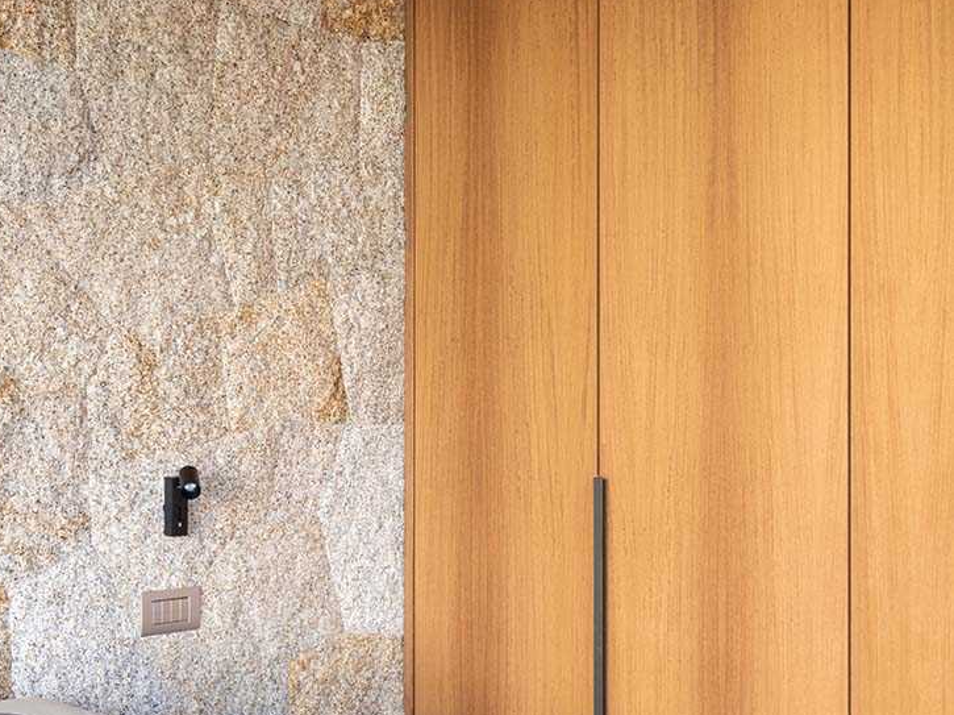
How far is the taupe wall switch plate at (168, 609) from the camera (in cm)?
294.9
